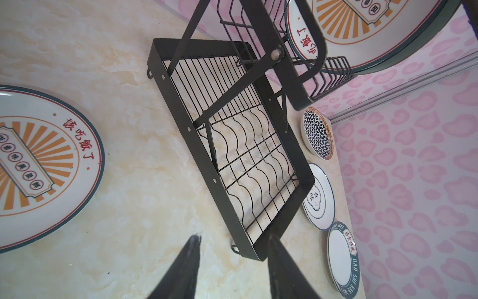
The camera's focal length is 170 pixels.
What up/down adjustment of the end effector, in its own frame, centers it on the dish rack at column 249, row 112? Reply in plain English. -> The up/down move of the end effector in its own frame that lines it up with the dish rack at column 249, row 112 is 4.0 centimeters down.
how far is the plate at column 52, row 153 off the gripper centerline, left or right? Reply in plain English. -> The TCP must translate sideways to align with the plate at column 52, row 153, by 23.8 centimeters to the left.
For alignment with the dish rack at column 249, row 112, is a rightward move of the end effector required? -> yep
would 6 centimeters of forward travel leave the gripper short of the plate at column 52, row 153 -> yep
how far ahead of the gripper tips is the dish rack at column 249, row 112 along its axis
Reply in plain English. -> The axial distance from the jaws to the dish rack at column 249, row 112 is 40.7 centimeters.
